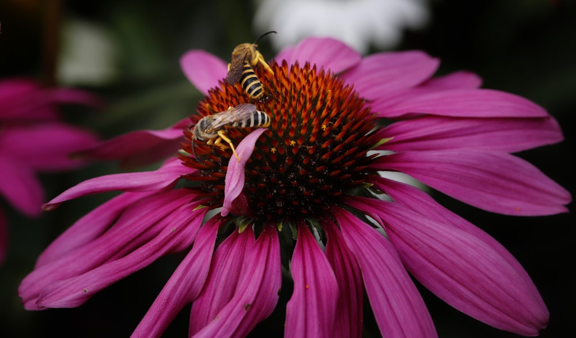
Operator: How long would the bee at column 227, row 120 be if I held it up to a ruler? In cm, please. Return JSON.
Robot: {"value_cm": 1.1}
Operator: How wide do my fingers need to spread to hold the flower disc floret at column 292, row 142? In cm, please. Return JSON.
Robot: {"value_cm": 2.9}
